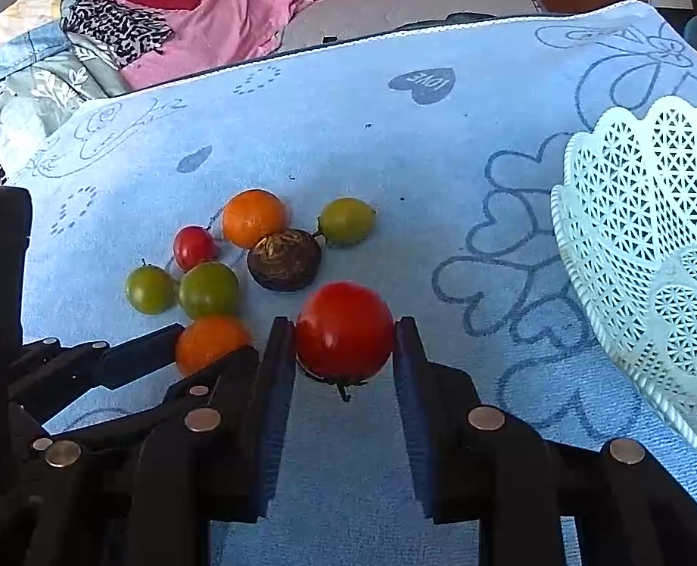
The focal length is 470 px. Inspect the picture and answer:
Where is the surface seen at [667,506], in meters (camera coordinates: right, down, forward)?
(0.051, 0.038, 0.056)

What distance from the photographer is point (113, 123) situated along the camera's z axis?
0.49 metres

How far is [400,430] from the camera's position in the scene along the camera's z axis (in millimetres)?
189

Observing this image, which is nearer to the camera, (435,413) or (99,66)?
(435,413)

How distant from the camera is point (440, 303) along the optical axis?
228 millimetres

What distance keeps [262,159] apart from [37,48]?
3.570 ft

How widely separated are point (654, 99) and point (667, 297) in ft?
0.65

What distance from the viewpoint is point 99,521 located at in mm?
67

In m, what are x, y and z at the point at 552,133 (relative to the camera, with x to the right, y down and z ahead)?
(0.142, -0.099, 0.288)

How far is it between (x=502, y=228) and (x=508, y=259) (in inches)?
0.92

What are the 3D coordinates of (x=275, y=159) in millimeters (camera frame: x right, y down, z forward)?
(-58, -97, 355)

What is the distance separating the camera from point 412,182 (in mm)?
294

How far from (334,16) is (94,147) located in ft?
5.34

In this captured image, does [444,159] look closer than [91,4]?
Yes

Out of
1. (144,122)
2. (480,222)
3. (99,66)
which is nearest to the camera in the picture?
(480,222)

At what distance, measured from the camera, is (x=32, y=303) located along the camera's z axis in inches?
11.85

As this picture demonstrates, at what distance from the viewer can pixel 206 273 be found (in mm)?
241

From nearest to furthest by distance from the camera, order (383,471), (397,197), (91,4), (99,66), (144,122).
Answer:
(383,471)
(397,197)
(144,122)
(99,66)
(91,4)

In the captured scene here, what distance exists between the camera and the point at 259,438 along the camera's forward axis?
0.260ft

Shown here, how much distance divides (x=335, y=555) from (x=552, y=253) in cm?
17.6

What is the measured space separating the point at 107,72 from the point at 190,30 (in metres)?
0.42

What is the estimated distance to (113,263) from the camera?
313 millimetres
